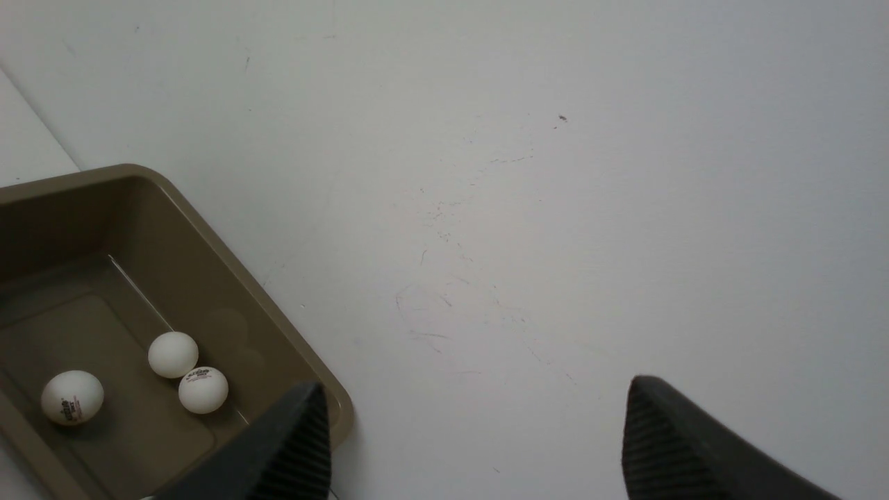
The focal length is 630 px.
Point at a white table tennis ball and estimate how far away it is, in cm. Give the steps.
Location: (72, 396)
Edges: (72, 371), (72, 425)
Size in the image = 425 - 371 = 54 px
Actual size ≈ 4.1 cm
Distance = focal length * actual size / size in the image = 630 * 4.1 / 54 = 47.8 cm
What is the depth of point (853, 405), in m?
0.400
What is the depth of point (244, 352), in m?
0.572
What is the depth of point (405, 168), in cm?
48.1
